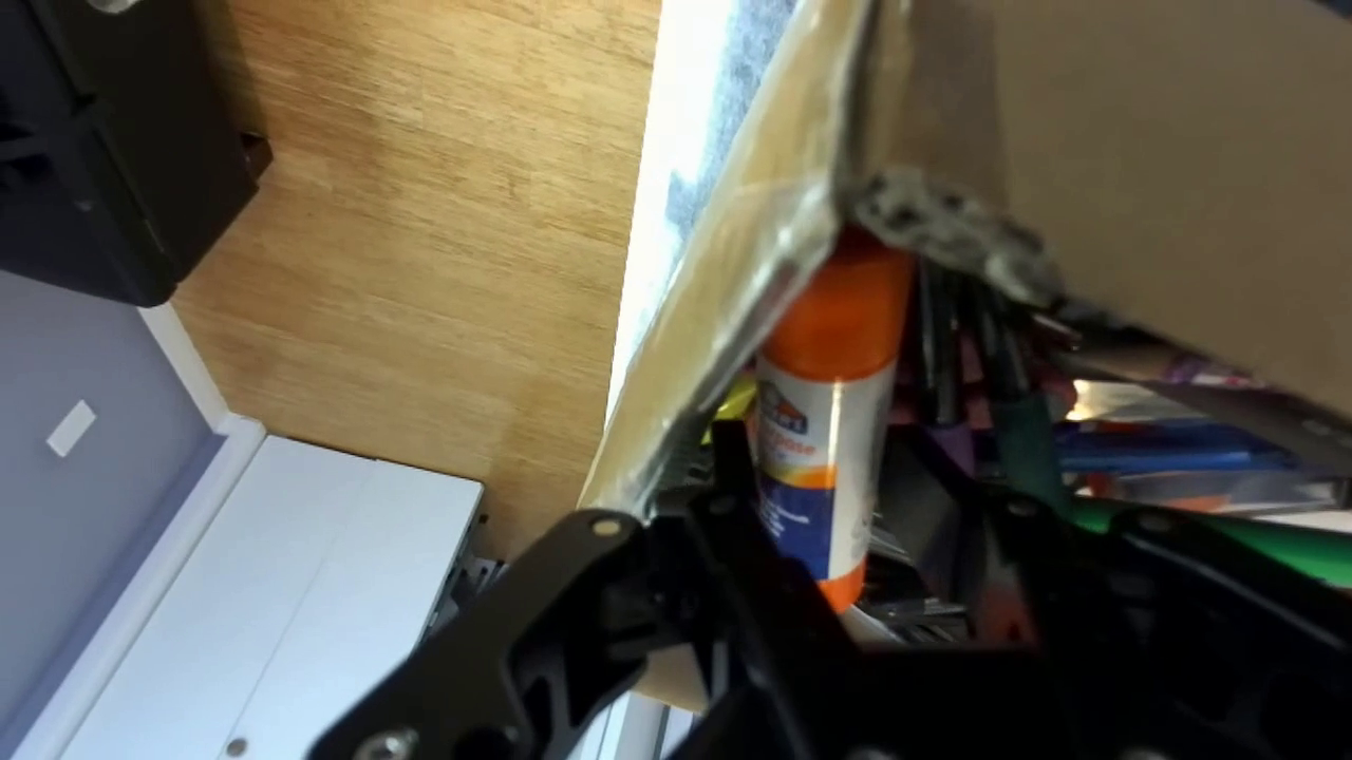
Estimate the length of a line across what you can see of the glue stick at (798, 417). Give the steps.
Real size ~ 2.7 cm
Edges: (749, 410), (883, 431)
Apparent size = sqrt((883 - 749)**2 + (431 - 410)**2) = 136 px
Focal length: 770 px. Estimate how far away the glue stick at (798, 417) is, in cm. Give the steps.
Distance from the camera = focal length * real size / apparent size = 770 * 2.7 / 136 = 15.3 cm
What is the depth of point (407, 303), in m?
1.892
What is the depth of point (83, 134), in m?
1.087
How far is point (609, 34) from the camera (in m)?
1.237
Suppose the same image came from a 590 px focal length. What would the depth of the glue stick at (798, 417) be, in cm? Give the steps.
Distance from the camera = focal length * real size / apparent size = 590 * 2.7 / 136 = 11.7 cm
